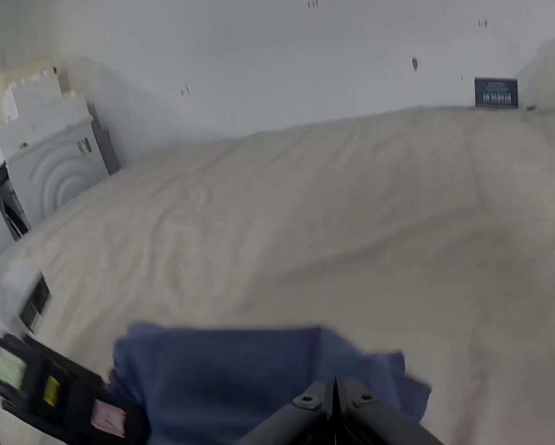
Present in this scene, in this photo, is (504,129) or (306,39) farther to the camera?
(306,39)

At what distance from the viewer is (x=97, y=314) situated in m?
0.308

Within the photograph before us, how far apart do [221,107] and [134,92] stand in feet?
1.762

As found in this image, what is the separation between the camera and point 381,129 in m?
0.694

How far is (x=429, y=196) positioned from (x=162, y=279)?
33.8 centimetres

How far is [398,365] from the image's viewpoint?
15.1 cm

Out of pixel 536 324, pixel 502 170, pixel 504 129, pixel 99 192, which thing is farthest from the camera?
pixel 99 192

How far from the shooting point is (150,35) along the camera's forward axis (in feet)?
3.779

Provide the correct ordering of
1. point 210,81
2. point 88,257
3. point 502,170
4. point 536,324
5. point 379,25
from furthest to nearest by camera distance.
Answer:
1. point 210,81
2. point 379,25
3. point 88,257
4. point 502,170
5. point 536,324

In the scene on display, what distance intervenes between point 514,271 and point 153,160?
1.313 meters

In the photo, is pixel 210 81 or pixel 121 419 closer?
pixel 121 419

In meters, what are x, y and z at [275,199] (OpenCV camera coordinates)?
(-0.004, -0.034, 0.436)

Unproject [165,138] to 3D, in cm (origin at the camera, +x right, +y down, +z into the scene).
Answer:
(-57.8, -42.4, 140.2)

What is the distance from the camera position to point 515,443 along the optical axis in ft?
0.287

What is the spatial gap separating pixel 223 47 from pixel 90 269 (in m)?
1.037

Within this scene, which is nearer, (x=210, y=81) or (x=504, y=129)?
(x=504, y=129)

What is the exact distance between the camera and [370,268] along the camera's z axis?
0.811 feet

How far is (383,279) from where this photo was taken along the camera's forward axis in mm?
232

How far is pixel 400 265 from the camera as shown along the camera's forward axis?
0.239 m

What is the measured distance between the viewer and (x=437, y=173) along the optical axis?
377mm

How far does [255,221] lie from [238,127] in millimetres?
957

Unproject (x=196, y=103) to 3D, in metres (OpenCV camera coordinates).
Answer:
(-0.380, -0.537, 1.253)

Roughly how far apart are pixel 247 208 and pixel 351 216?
165 mm
